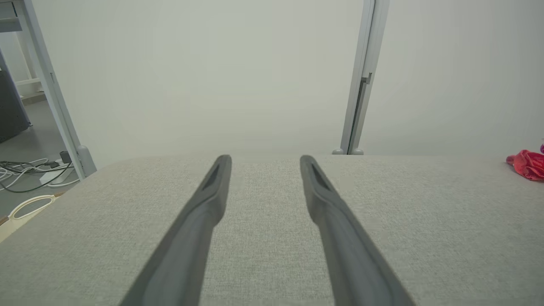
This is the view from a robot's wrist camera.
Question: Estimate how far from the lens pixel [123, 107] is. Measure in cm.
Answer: ~71.8 centimetres

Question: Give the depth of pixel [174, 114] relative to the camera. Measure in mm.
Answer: ~727 millimetres

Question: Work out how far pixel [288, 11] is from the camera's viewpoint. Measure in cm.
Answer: ~58.1 centimetres

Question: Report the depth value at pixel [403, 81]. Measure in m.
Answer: ~0.660 metres

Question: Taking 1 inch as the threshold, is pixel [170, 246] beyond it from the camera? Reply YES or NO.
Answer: YES

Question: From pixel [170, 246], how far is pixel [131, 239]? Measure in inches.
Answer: ~9.8 inches

